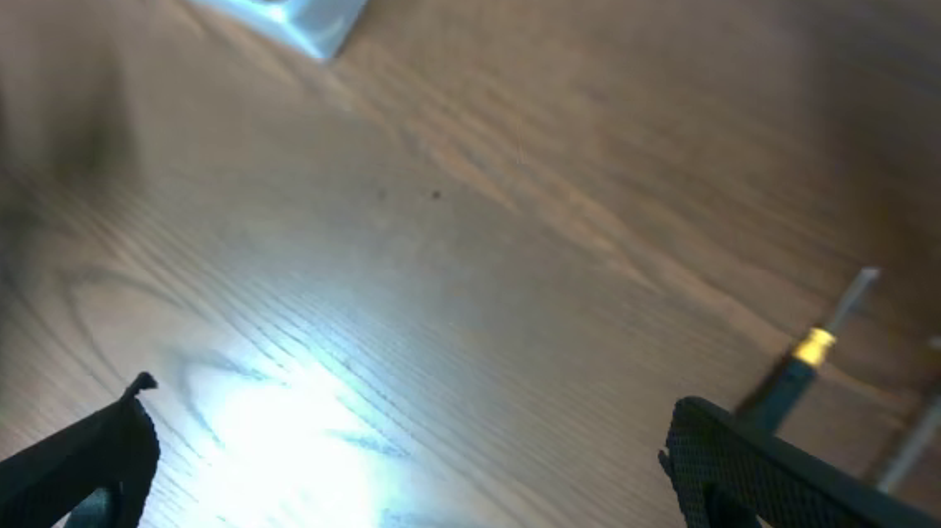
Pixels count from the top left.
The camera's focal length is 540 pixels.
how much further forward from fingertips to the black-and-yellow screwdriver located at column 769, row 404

around 18.0 centimeters

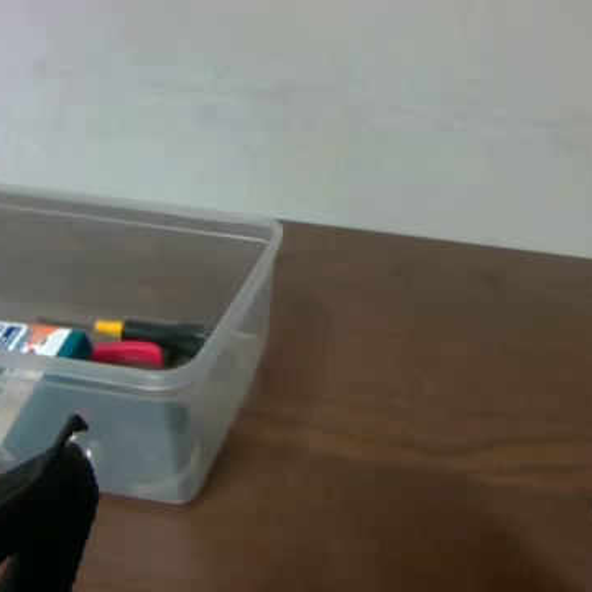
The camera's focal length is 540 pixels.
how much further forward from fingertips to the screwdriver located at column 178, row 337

around 25.5 centimeters

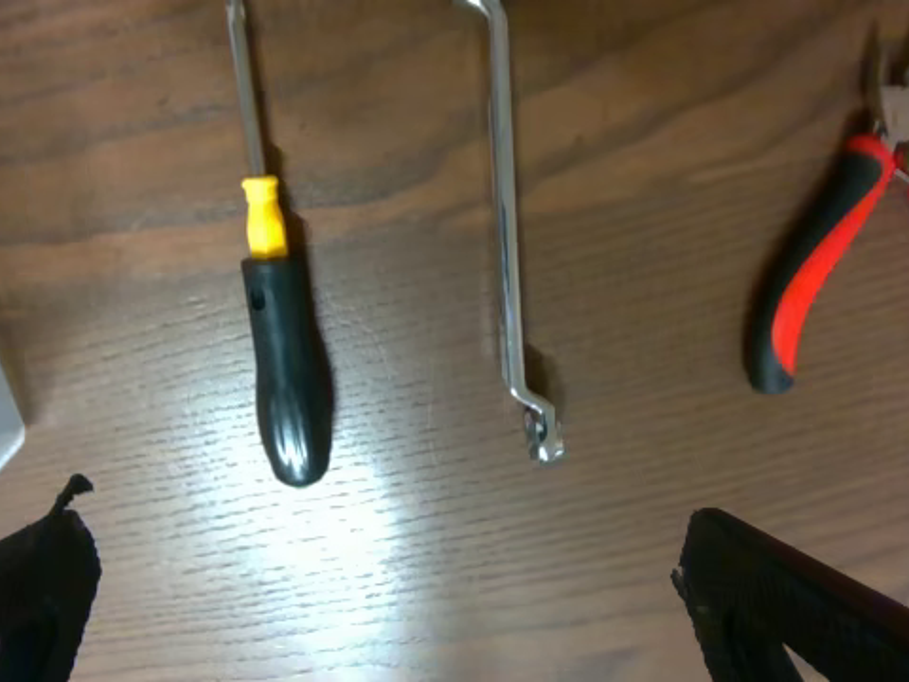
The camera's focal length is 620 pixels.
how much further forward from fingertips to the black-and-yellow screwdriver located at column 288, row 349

around 9.6 centimeters

